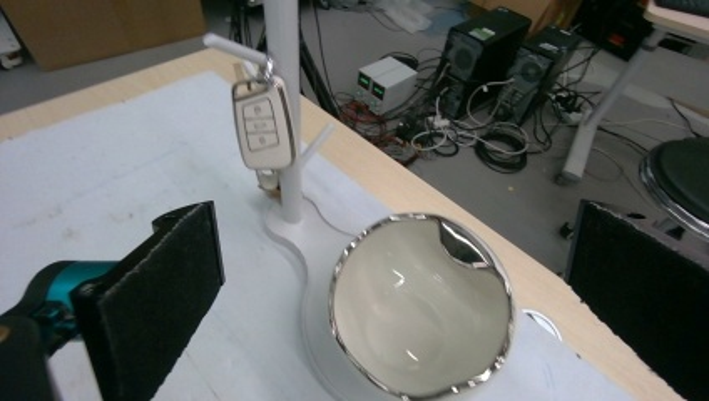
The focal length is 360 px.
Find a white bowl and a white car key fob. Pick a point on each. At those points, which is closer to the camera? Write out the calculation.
White bowl: pixel (422, 308), depth ≈ 31.0 cm
White car key fob: pixel (261, 109), depth ≈ 24.2 cm
Comparison: 24.2 < 31.0
Closer: white car key fob
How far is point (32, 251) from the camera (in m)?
0.336
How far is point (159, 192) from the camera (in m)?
0.393
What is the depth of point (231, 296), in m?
0.326
